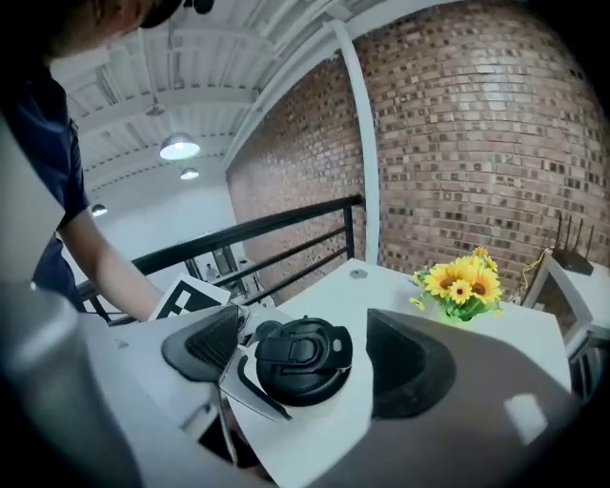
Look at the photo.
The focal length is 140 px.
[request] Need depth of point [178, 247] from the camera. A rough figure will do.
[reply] I'd estimate 0.46 metres.
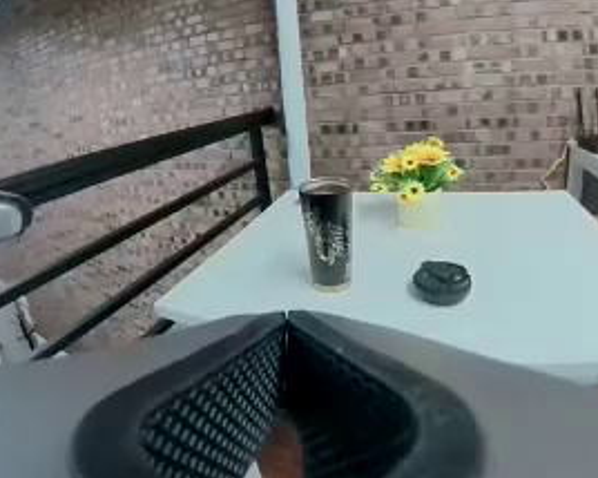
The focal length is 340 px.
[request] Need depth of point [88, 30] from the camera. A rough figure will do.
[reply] I'd estimate 1.75 metres.
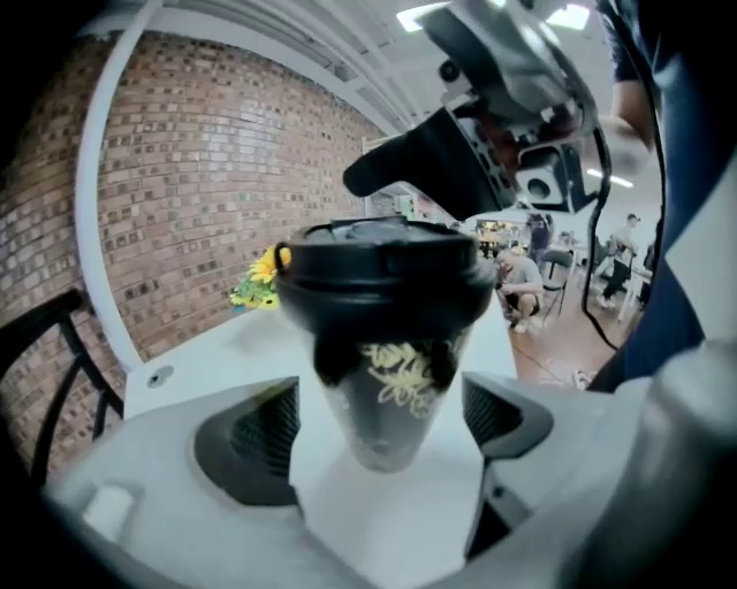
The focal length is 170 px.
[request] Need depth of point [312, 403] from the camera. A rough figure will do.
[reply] I'd estimate 0.19 metres.
